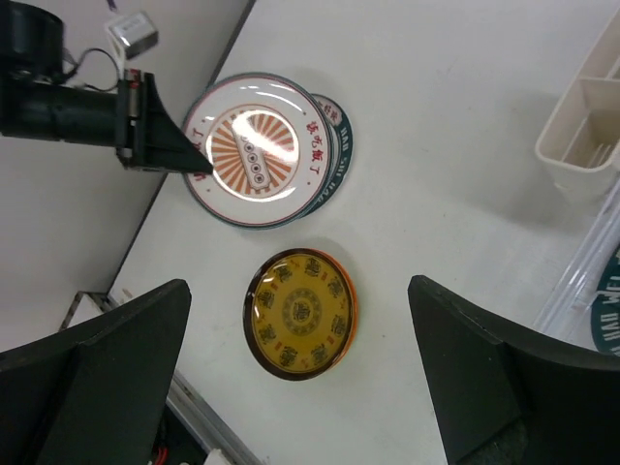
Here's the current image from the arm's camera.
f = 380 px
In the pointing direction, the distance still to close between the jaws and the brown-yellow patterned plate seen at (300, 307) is 146 mm.
